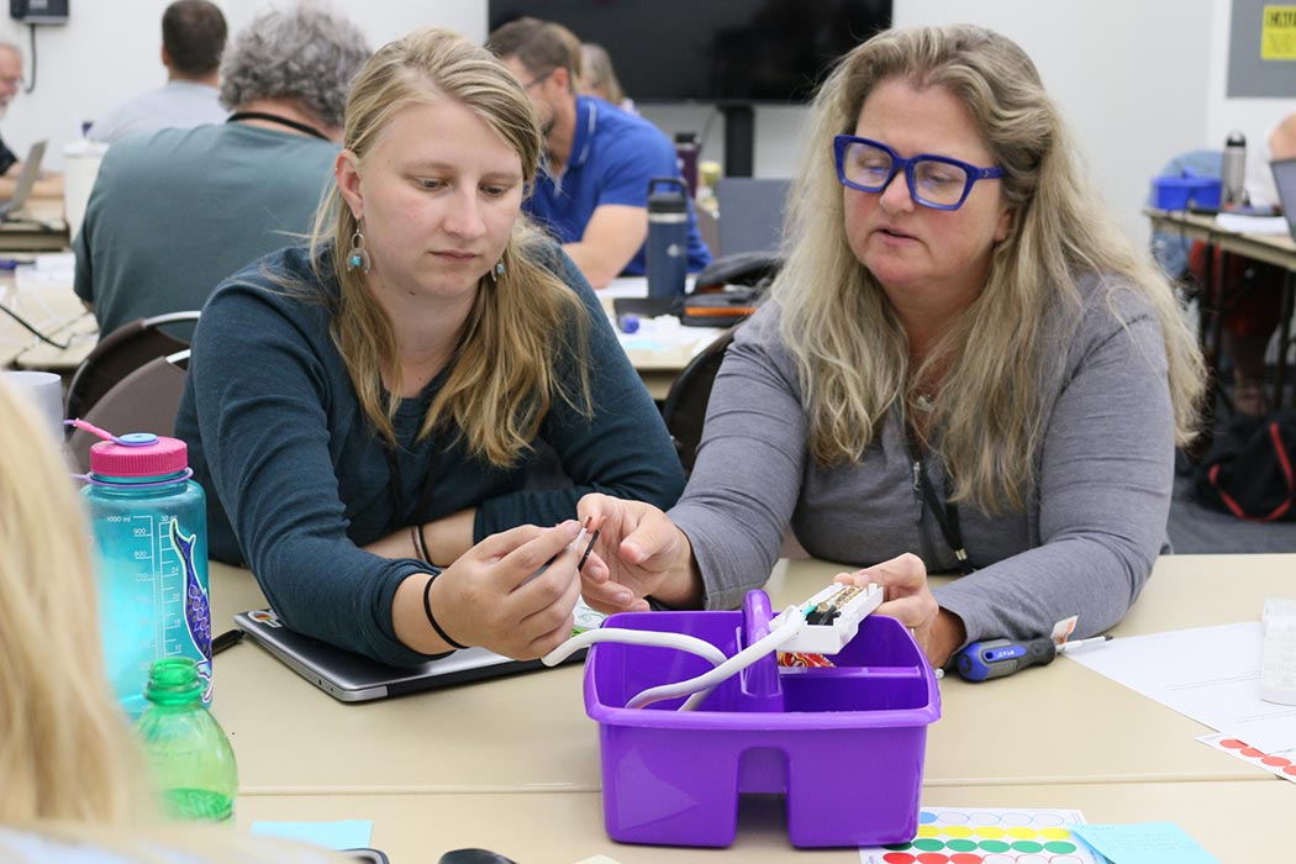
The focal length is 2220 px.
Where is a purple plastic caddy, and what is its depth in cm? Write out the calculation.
Location: (763, 733)
Opposite edges: (600, 731), (925, 738)
Size in the image = √((925 - 600)² + (738 - 731)²) = 325 px
Actual size ≈ 21.9 cm
Distance from the camera = focal length · actual size / size in the image = 2220 · 21.9 / 325 = 149.6 cm
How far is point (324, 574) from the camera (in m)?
1.78
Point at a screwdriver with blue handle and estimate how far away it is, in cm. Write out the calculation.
Location: (1012, 656)
Opposite edges: (954, 665), (1111, 637)
Size in the image = √((1111 - 954)² + (665 - 637)²) = 159 px
Actual size ≈ 12.8 cm
Distance from the camera = focal length · actual size / size in the image = 2220 · 12.8 / 159 = 178.7 cm
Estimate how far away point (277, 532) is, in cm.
183.1
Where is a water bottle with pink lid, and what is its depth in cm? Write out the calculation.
Location: (149, 557)
Opposite edges: (136, 433), (145, 707)
Size in the image = √((145 - 136)² + (707 - 433)²) = 274 px
Actual size ≈ 20.0 cm
Distance from the camera = focal length · actual size / size in the image = 2220 · 20.0 / 274 = 162.0 cm
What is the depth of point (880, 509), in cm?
208.4
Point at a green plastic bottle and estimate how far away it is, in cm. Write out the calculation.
Location: (186, 744)
Opposite edges: (162, 659), (209, 820)
Size in the image = √((209 - 162)² + (820 - 659)²) = 168 px
Actual size ≈ 10.5 cm
Distance from the camera = focal length · actual size / size in the image = 2220 · 10.5 / 168 = 138.8 cm
